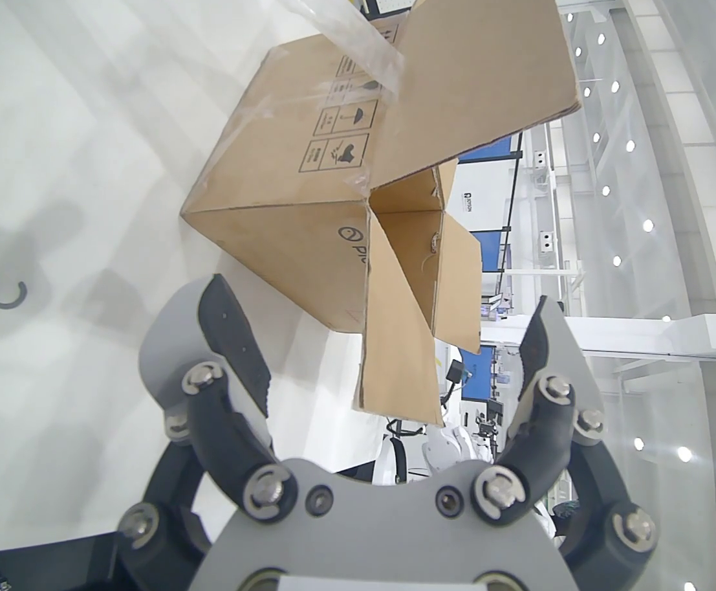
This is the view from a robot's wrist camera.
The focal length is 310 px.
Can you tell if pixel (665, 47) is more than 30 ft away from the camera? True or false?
false

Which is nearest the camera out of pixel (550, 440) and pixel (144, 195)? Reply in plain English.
Pixel (550, 440) is closest.

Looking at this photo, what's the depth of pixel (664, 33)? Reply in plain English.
Roughly 13.8 ft from the viewpoint.

